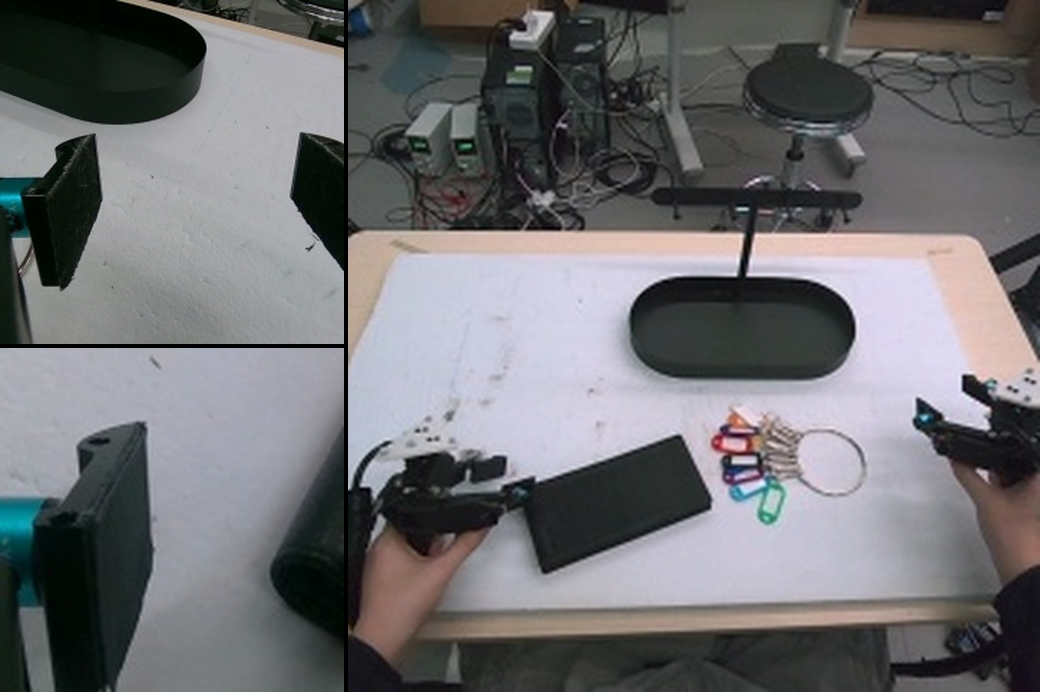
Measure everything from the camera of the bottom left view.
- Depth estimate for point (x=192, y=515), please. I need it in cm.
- 12.7 cm
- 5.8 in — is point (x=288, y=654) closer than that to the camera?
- Yes
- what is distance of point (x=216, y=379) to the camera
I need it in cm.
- 14.8 cm
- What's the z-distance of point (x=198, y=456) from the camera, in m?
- 0.135 m
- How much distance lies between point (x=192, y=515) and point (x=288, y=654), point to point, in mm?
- 34 mm
